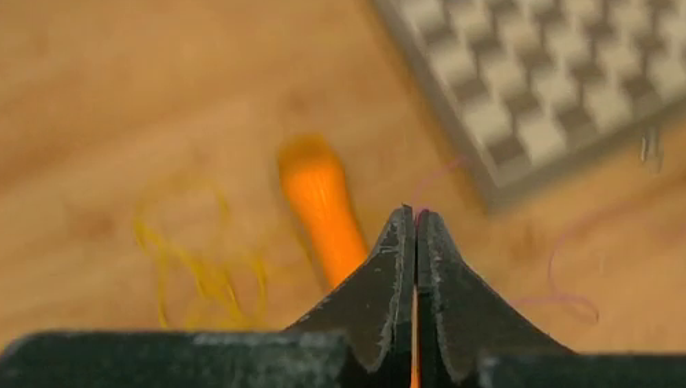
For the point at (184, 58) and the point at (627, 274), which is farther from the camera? the point at (184, 58)
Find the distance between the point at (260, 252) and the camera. 48.0 cm
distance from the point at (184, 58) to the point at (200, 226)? 15.7 cm
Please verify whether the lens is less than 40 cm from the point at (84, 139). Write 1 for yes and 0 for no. 0
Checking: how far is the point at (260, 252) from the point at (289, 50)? 18.1 cm
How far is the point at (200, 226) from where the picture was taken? 49.4 cm
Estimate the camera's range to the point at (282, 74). 52.6 cm
